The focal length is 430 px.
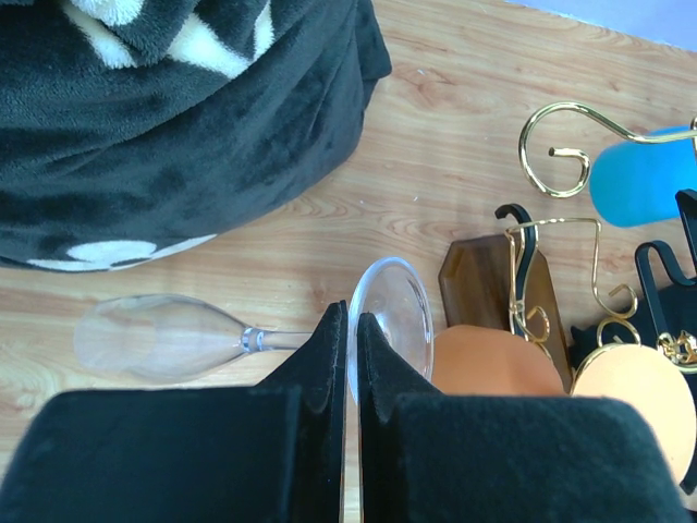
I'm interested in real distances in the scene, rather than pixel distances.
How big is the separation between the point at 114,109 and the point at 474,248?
1.276 feet

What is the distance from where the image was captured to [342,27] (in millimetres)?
269

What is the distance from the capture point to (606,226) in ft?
1.786

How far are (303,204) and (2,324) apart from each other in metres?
0.301

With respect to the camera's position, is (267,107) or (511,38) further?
(511,38)

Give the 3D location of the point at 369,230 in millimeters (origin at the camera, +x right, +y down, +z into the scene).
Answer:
(16, -39, 473)

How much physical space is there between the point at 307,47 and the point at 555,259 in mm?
413

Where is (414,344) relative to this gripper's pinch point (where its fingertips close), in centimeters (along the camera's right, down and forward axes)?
(2.7, 1.6, 3.7)

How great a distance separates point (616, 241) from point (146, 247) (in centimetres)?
54.4

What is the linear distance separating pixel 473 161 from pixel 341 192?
0.170 m

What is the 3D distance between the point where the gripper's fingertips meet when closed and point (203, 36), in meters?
0.121

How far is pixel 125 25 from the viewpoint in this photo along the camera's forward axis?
134 mm

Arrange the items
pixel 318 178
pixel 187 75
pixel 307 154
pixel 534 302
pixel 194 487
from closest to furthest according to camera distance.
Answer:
1. pixel 194 487
2. pixel 187 75
3. pixel 307 154
4. pixel 318 178
5. pixel 534 302

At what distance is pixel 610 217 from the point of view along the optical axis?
0.397 meters

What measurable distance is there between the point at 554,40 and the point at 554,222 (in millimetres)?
256

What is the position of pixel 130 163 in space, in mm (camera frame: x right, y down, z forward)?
(-111, -50, 207)

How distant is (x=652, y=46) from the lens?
608mm

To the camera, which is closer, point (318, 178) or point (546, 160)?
point (318, 178)

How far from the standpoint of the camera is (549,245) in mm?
521

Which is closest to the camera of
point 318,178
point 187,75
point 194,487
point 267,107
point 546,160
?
point 194,487

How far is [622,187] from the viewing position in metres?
0.374

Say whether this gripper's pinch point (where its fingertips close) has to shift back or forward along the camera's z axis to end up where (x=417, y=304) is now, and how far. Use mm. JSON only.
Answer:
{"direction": "forward", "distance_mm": 39}

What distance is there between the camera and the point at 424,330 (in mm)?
190

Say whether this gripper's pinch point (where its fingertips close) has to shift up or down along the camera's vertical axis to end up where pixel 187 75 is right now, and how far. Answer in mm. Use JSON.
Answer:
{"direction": "up", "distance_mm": 93}

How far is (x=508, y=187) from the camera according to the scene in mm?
520

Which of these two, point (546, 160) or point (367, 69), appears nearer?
point (367, 69)

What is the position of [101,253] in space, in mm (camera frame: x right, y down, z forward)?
(-170, -8, 282)
